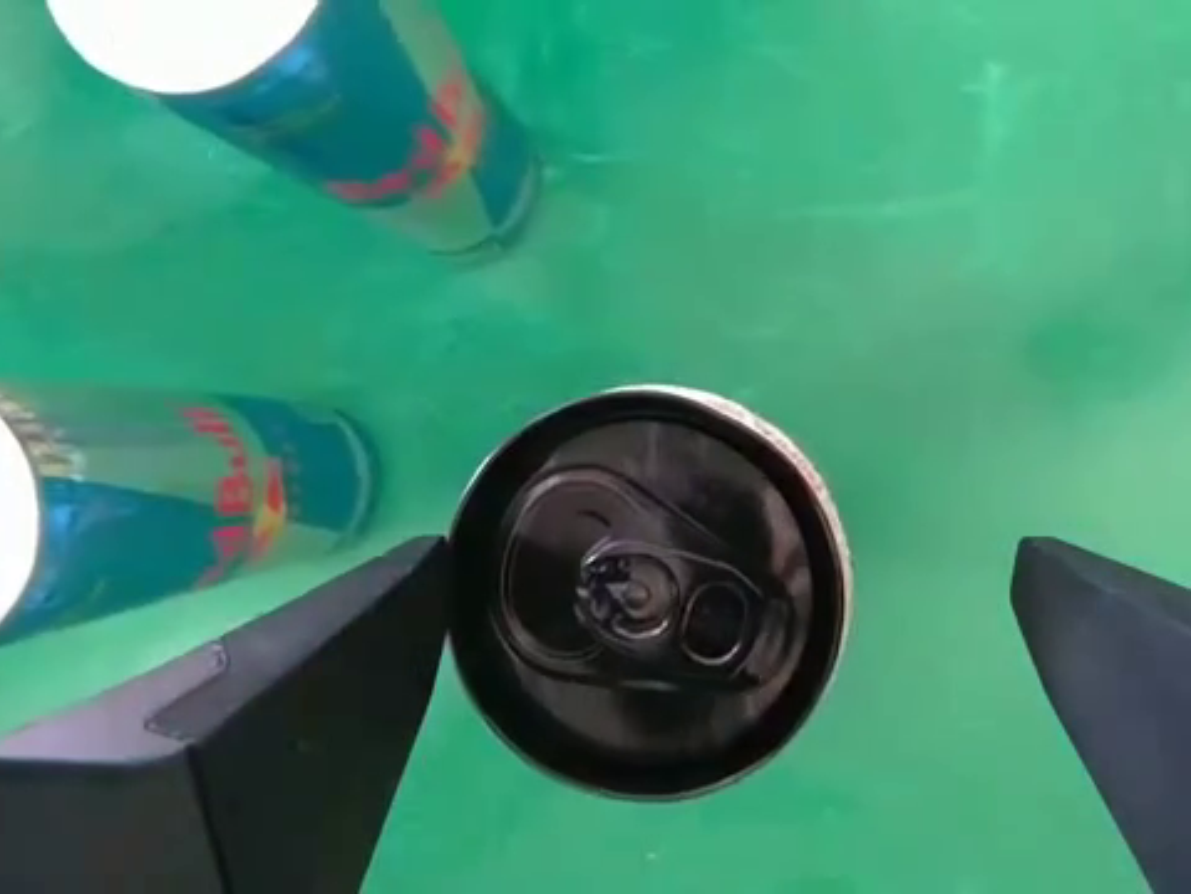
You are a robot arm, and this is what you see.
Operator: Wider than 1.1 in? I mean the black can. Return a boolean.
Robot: true
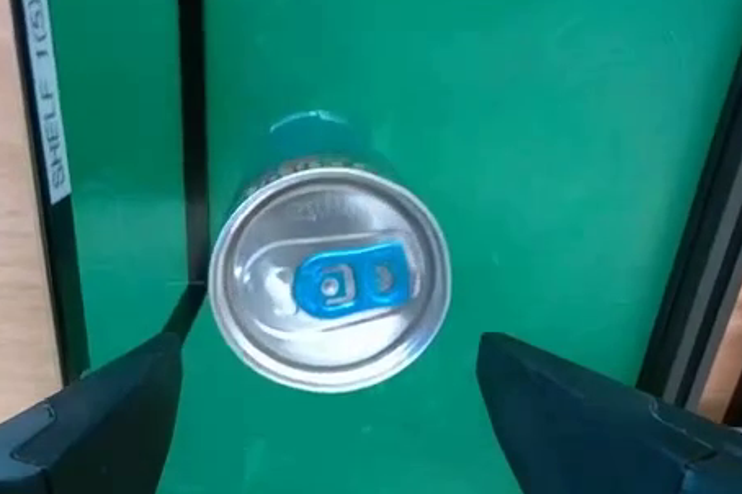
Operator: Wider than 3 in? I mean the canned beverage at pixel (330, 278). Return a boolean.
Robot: false
